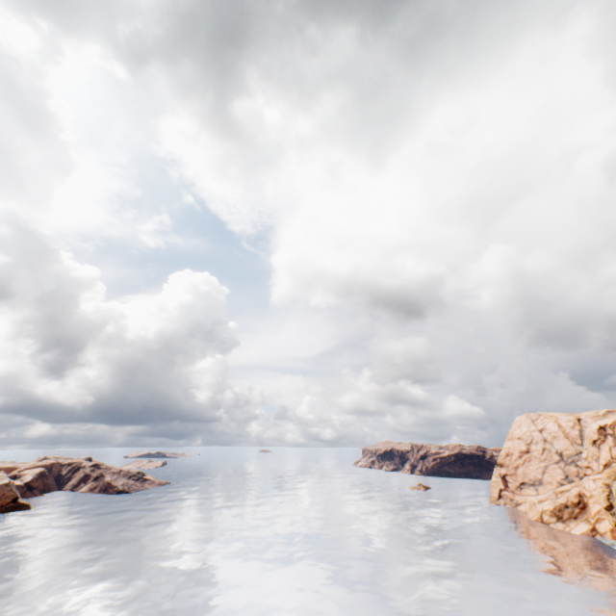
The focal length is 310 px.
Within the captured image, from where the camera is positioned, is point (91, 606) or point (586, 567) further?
point (586, 567)

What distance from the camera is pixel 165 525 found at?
7275 cm

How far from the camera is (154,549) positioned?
57906 millimetres

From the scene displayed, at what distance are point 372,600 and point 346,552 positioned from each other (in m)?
17.3

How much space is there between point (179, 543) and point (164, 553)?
5685 millimetres

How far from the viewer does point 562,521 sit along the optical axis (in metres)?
72.9

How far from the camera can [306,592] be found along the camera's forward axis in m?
42.4

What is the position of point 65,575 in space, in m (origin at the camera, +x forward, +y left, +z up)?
(47.12, 37.04, -40.87)

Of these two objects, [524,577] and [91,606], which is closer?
[91,606]

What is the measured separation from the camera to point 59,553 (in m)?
55.2

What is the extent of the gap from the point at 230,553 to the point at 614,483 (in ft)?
248

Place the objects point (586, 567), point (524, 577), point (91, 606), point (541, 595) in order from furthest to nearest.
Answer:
point (586, 567) → point (524, 577) → point (541, 595) → point (91, 606)

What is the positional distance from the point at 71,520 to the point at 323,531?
62.6 metres

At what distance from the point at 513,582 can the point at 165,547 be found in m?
59.5

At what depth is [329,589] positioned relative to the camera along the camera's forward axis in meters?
43.3

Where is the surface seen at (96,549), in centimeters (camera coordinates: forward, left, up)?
(5772, 3959, -4518)

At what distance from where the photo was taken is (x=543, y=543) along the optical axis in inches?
2445

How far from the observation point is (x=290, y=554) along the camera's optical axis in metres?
55.6

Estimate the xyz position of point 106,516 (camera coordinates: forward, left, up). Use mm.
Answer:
(79875, 52293, -54040)

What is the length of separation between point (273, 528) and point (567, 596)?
52865 millimetres

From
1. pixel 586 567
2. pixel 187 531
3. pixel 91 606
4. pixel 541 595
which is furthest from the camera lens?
pixel 187 531

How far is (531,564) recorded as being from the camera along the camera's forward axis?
2050 inches

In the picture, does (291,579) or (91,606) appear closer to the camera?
(91,606)
